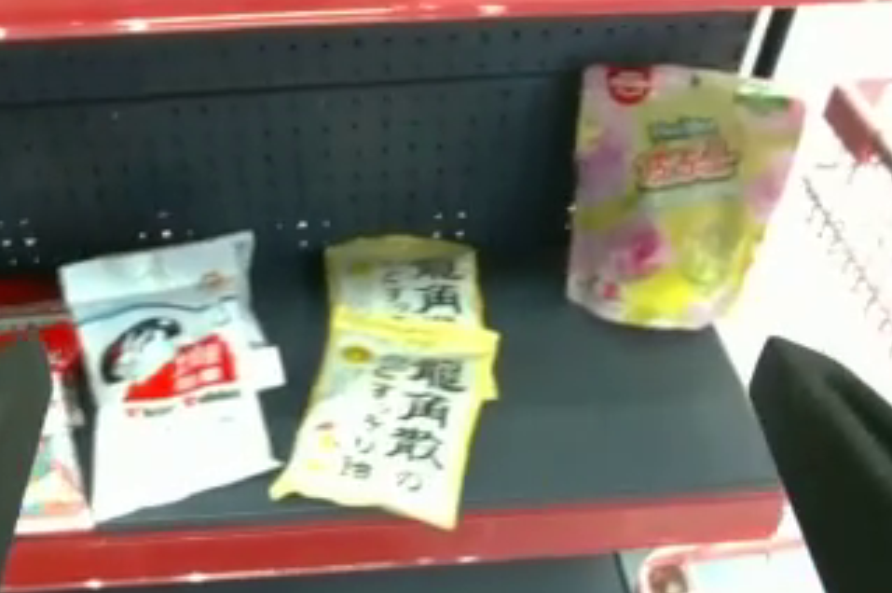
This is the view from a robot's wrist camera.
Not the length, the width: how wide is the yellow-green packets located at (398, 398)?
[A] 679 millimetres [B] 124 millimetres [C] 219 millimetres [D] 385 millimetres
[B]

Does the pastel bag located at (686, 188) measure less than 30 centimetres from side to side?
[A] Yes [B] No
[A]

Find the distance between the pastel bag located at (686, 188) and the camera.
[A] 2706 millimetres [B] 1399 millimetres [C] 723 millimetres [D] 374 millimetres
[C]

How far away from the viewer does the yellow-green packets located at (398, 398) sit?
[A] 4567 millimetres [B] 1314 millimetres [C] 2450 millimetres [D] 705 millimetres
[D]

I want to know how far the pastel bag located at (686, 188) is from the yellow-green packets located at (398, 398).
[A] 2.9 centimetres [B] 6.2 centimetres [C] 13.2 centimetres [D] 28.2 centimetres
[D]

